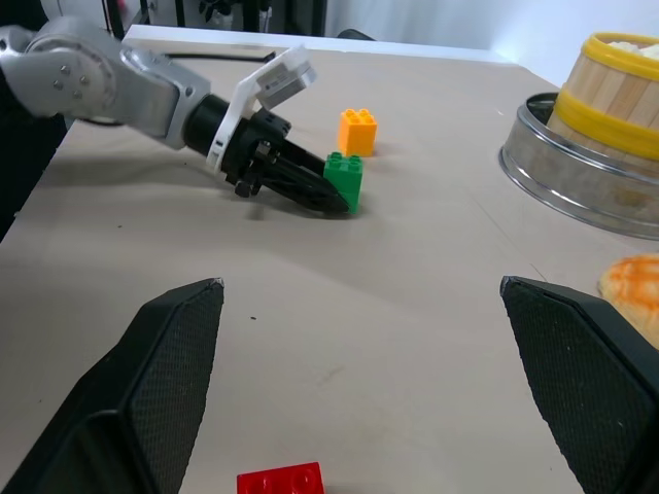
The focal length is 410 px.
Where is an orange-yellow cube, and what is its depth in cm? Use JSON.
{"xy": [357, 128], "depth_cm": 41.3}
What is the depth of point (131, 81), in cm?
29.1
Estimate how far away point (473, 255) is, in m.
0.32
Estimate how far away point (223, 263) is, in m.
0.28
